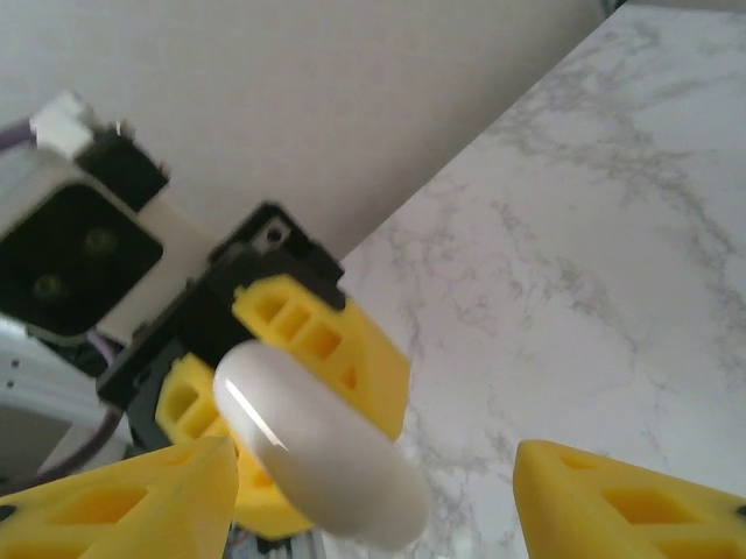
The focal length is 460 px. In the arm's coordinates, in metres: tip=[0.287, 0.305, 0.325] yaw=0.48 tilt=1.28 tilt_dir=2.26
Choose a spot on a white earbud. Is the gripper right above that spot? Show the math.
White earbud: pixel (335, 466)
Going straight down, the gripper lands at: (379, 452)
Gap right in the image: about -0.005 m
Gap up in the image: about -0.004 m
Image right, in the arm's axes = (cos(yaw), sin(yaw)) = (cos(0.48), sin(0.48)) = (0.887, 0.462)
Image up, in the arm's axes = (-sin(yaw), cos(yaw)) = (-0.462, 0.887)
Move = gap right * image right + gap up * image up = -0.005 * (0.887, 0.462) + (-0.004) * (-0.462, 0.887) = (-0.003, -0.006) m
New position = tip + move = (0.287, 0.305) + (-0.003, -0.006) = (0.284, 0.299) m
Length of the move = sqrt((-0.003)^2 + (-0.006)^2) = 0.007 m
Lined up (within 0.02 m)? 0.007 < 0.02, so yes
